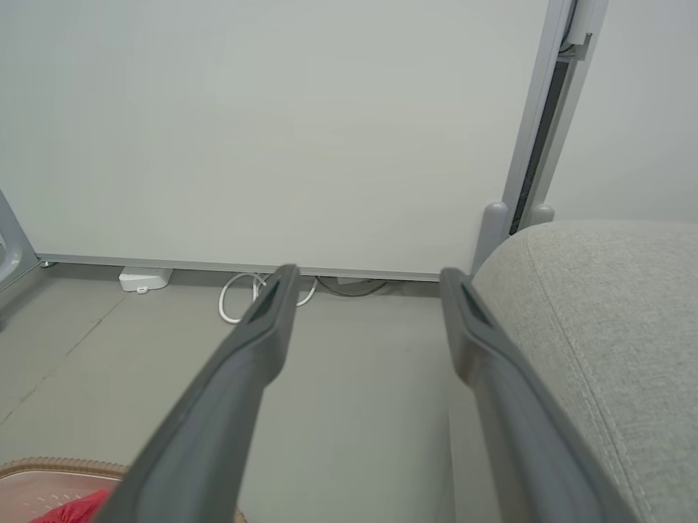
Report the depth value at the spot at (558, 482). Answer in cm.
5.0
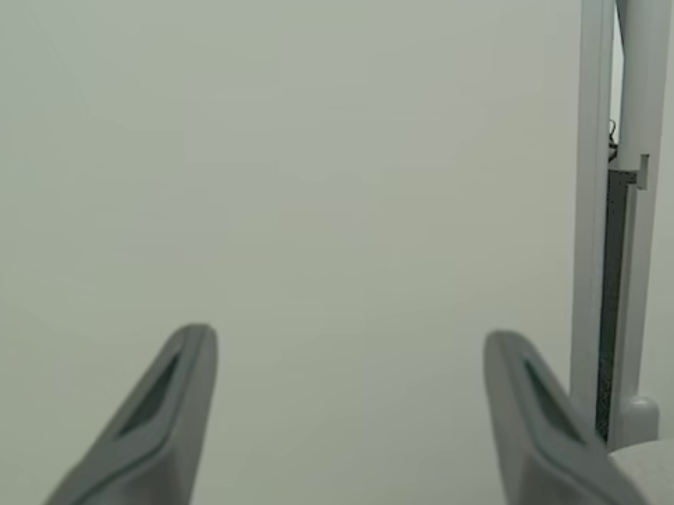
Report the depth value at the spot at (596, 374). Answer in cm.
71.4
